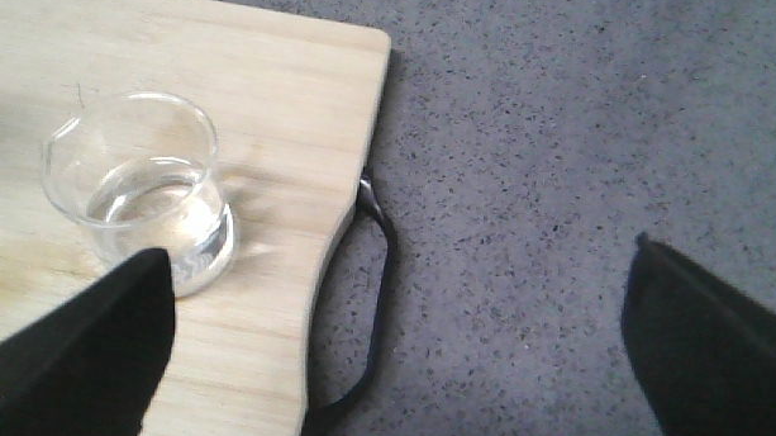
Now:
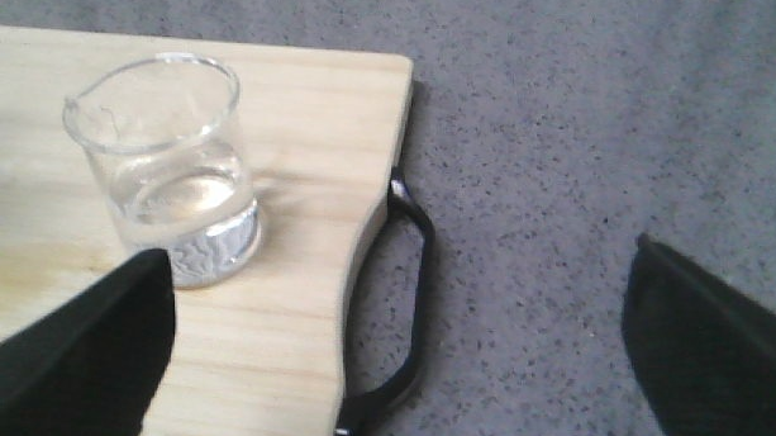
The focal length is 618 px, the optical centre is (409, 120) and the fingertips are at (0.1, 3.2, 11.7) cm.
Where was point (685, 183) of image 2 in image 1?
[634, 190]
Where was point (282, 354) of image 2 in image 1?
[252, 373]
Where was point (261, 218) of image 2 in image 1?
[234, 225]
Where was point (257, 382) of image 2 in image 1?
[229, 401]
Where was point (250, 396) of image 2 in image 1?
[222, 414]
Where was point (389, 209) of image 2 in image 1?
[356, 211]
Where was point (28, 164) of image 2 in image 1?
out of view
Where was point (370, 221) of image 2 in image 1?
[338, 230]
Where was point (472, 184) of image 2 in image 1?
[437, 179]
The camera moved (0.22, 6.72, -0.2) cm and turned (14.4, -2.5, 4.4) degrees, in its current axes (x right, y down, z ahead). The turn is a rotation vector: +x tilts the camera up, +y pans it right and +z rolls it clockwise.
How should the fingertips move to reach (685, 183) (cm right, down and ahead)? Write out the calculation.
Same point in image 1: (634, 190)
Lens distortion: small
With the camera's turn undone = (634, 190) rotated by (-14.4, 2.5, -4.4) degrees = (691, 338)
Disparity in y = 338 - 183 = 155 px
Pixels from centre = 338 - 120 = 218 px
Depth = (focal length * move down - pixels from centre * move ahead) / disparity = (618 * 6.72 - 218 * (-0.2)) / 155 = (4152.96 - (-43.6)) / 155 = 4196.56 / 155 = 27.1 cm
Right of the camera ~ 11.9 cm
Down from the camera ~ 2.7 cm
From the fingertips = (right, down, depth) - fingertips = (11.9, 2.7, 27.1) - (0.1, 3.2, 11.7) = (11.8, -0.5, 15.4) cm
Is that point where the fingertips would close? no
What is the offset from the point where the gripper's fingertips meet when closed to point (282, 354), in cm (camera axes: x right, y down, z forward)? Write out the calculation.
Same point in image 1: (252, 373)
Lens distortion: small
With the camera's turn undone = (252, 373) rotated by (-14.4, 2.5, -4.4) degrees = (288, 589)
Disparity in y = 589 - 354 = 235 px
Pixels from centre = 589 - 120 = 469 px
Depth = (focal length * move down - pixels from centre * move ahead) / disparity = (618 * 6.72 - 469 * (-0.2)) / 235 = (4152.96 - (-93.8)) / 235 = 4246.76 / 235 = 18.1 cm
Right of the camera = (x - centre x) * depth / focal length = (282 - 409) * 18.1 / 618 = -3.7 cm
Down from the camera = (y - centre y) * depth / focal length = (354 - 120) * 18.1 / 618 = 6.9 cm
From the fingertips = (right, down, depth) - fingertips = (-3.7, 6.9, 18.1) - (0.1, 3.2, 11.7) = (-3.8, 3.7, 6.4) cm
Is that point where the fingertips would close? no
